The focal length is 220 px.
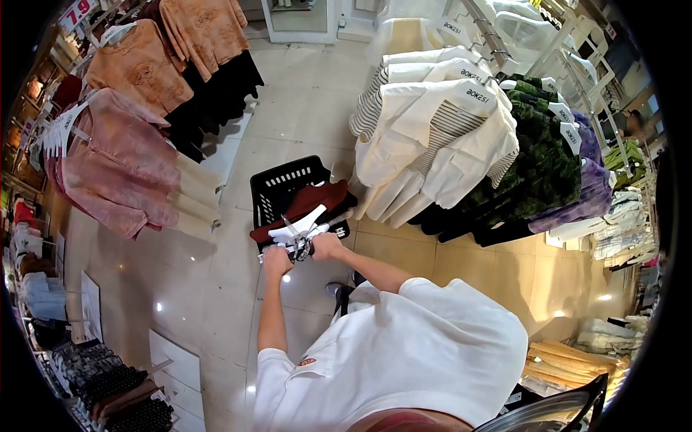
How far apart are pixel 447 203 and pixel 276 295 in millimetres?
607

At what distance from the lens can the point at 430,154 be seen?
1.886 feet

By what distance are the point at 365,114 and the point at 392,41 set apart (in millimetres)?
299

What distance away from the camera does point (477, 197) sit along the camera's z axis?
787mm

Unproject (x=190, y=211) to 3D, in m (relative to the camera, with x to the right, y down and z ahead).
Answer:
(-0.837, 0.050, 1.091)

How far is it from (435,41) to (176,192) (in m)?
1.23

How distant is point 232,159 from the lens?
1587 millimetres

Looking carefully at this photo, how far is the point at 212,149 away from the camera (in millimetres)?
1573

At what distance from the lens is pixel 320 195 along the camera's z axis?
808mm

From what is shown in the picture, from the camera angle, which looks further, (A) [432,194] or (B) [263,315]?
(A) [432,194]

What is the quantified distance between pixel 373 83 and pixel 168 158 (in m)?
0.89

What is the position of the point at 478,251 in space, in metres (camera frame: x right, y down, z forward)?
(1.140, 0.380, 1.458)

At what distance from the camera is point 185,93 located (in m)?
0.86

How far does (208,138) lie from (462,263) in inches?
90.55

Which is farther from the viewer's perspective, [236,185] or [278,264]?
[236,185]

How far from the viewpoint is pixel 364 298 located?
55.6cm

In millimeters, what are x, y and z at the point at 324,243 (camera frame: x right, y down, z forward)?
(-28, 114, 613)

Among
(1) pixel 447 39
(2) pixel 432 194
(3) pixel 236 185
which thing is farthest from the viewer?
(3) pixel 236 185

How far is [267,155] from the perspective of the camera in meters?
1.61

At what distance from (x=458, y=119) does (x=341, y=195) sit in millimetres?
454

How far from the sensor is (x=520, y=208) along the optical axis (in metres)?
0.65

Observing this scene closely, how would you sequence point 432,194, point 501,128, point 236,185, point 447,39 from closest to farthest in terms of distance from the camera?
point 501,128 → point 447,39 → point 432,194 → point 236,185
